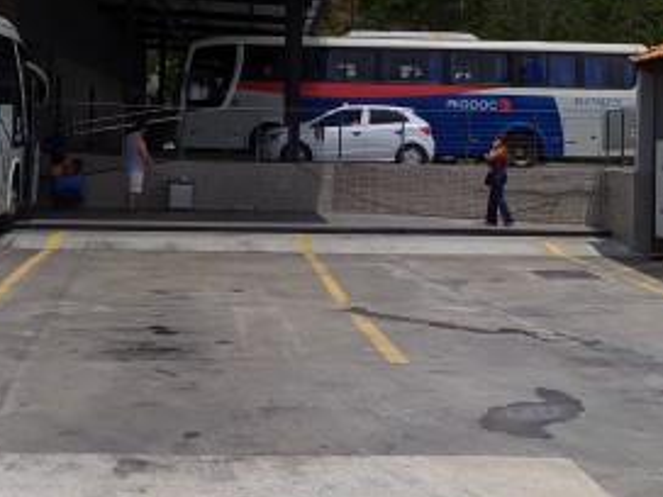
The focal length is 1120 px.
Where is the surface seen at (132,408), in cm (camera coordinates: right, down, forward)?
(-126, 101, 719)

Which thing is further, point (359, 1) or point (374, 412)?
point (359, 1)

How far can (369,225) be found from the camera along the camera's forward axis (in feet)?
64.0

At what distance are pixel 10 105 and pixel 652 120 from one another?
975 cm

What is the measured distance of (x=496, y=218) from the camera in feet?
65.9

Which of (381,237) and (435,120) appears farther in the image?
(435,120)

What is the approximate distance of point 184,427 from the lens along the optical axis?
6.77 meters

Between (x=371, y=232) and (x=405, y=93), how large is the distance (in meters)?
9.60

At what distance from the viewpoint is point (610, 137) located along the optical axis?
87.8 feet

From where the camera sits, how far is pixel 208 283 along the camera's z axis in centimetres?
1297

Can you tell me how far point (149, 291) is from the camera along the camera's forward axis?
483 inches

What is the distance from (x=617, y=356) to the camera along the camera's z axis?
9672 millimetres

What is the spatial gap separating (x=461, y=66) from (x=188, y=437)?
22880 millimetres

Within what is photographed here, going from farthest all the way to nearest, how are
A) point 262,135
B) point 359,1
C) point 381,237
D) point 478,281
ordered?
point 359,1, point 262,135, point 381,237, point 478,281

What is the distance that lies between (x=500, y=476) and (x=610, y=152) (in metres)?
21.5

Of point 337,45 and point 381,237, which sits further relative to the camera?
point 337,45

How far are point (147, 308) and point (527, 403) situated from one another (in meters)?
4.57

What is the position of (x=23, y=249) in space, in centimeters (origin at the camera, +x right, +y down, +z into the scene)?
(-441, 2, 1587)

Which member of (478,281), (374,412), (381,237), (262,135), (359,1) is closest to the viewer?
(374,412)

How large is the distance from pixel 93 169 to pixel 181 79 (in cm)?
583

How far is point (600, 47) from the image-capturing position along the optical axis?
1154 inches

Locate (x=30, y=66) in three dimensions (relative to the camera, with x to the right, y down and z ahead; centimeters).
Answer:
(-509, -306, 1849)

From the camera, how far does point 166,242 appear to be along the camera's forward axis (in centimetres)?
1709
